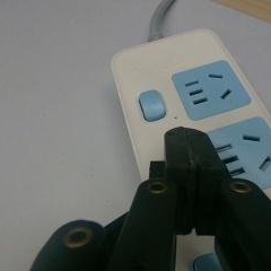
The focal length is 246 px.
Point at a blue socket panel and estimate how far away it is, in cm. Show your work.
Location: (211, 88)
Opposite edges: (181, 99), (238, 80)
Size in pixels = sqrt((238 - 181)^2 + (99 - 80)^2) = 60 px
Physical size: about 3.3 cm
Depth = focal length * physical size / size in pixels = 246 * 3.3 / 60 = 13.5 cm
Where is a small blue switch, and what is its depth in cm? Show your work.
Location: (150, 105)
Opposite edges: (141, 109), (162, 101)
Size in pixels = sqrt((162 - 141)^2 + (109 - 101)^2) = 22 px
Physical size: about 1.2 cm
Depth = focal length * physical size / size in pixels = 246 * 1.2 / 22 = 13.4 cm
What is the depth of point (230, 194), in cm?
6.6
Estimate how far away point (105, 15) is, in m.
0.23
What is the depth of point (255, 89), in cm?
16.7
